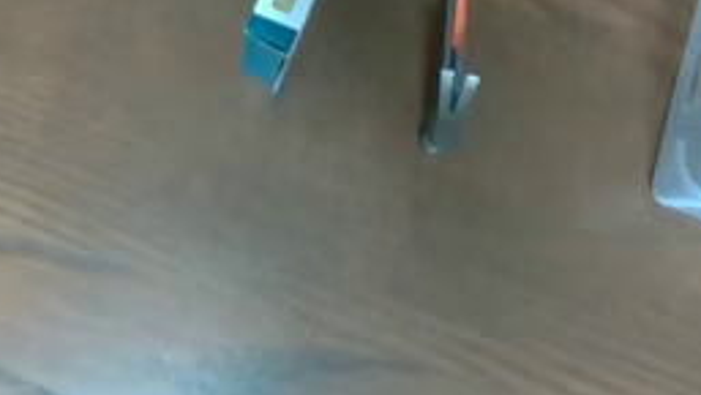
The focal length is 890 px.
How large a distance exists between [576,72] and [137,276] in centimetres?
23.6

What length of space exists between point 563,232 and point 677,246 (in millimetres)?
57

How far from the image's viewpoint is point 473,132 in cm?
43.6

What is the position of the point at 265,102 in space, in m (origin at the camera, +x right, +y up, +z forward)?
(-0.041, 0.047, 0.427)

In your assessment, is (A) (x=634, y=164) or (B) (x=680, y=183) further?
(A) (x=634, y=164)

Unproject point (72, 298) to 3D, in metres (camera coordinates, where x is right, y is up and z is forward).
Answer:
(-0.130, -0.046, 0.411)

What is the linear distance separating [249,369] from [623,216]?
0.637 feet

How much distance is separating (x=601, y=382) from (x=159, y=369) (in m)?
0.208

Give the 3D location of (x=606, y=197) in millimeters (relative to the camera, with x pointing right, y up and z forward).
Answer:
(124, 1, 439)

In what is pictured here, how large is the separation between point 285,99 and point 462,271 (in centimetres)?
11.8

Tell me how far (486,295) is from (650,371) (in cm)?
8.6

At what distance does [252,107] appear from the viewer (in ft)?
1.397

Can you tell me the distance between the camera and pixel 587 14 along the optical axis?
44.6 cm

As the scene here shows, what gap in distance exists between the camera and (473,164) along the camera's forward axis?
434mm

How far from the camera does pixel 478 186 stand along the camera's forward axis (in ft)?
1.422

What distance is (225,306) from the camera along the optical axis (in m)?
0.418

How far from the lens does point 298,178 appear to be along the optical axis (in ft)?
1.396

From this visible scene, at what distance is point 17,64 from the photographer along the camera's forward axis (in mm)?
416

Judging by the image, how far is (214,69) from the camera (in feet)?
1.395
